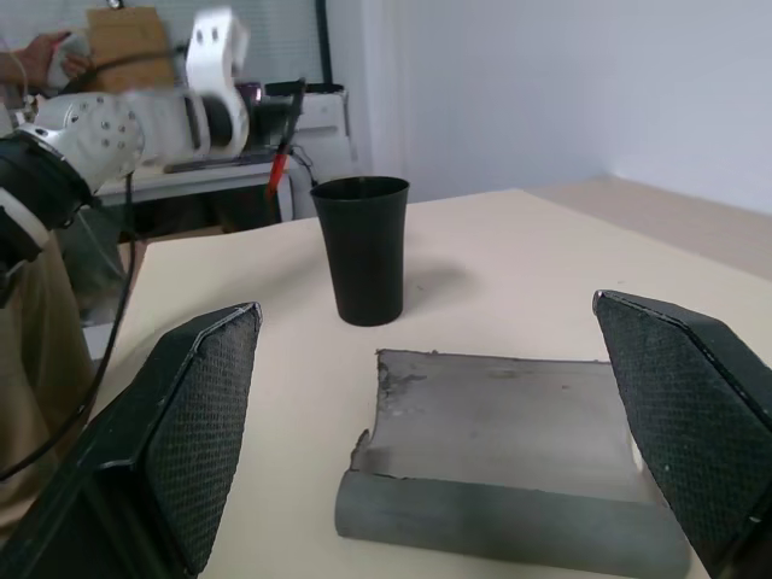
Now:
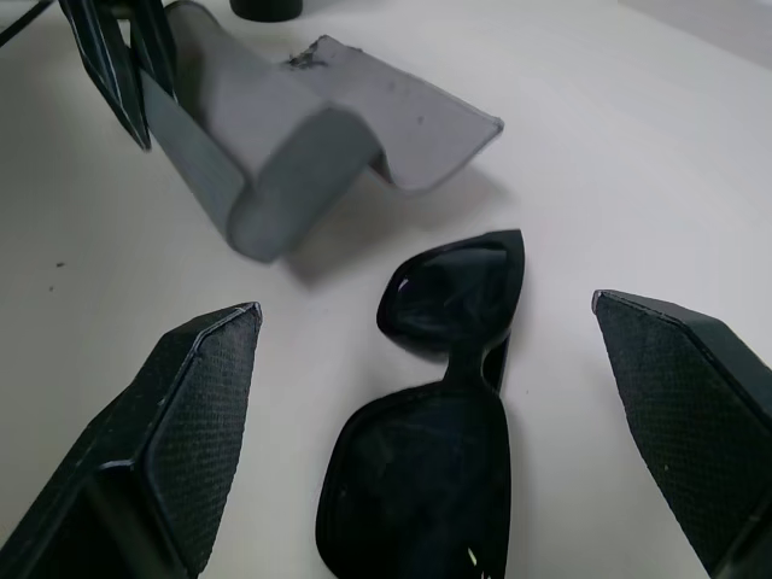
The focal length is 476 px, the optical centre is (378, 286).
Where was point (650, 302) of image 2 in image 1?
on the gripper
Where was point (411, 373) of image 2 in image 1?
out of view
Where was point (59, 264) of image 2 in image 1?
out of view
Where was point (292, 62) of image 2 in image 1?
[398, 391]
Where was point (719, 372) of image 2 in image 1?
on the gripper
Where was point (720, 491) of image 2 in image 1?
on the gripper
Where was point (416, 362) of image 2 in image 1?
out of view
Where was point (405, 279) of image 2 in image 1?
out of view
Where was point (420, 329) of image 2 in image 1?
out of view
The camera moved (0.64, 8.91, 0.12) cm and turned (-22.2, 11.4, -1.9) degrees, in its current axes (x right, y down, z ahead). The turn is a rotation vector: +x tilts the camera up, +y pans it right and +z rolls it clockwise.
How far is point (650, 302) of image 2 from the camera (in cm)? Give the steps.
Match in image 1: it moves with the camera, so can't triangulate
Depth ≈ 8.6 cm
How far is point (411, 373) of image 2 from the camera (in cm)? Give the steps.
Match in image 1: out of view, so can't triangulate
Depth ≈ 16.8 cm
